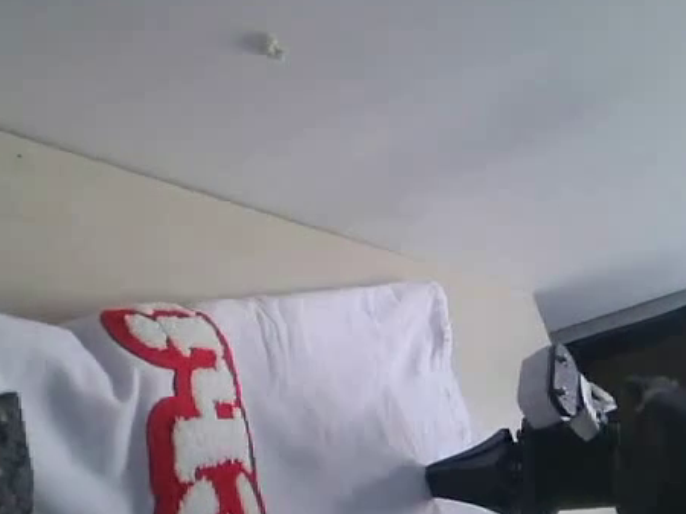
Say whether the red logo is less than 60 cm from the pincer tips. Yes
